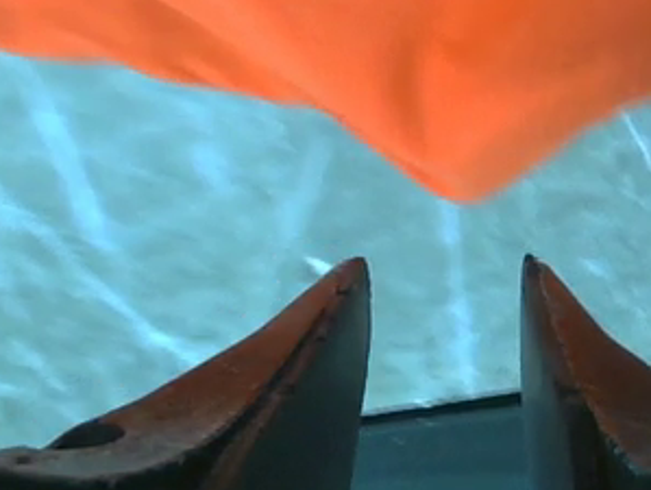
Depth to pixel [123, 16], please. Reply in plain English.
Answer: From the lens, pixel [123, 16] is about 0.240 m away.
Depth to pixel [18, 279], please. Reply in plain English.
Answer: From the lens, pixel [18, 279] is about 0.347 m away.
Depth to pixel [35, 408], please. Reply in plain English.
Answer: From the lens, pixel [35, 408] is about 0.413 m away.
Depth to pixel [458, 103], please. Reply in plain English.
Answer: From the lens, pixel [458, 103] is about 0.215 m away.
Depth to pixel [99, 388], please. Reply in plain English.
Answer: From the lens, pixel [99, 388] is about 0.384 m away.
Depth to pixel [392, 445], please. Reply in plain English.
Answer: From the lens, pixel [392, 445] is about 0.342 m away.
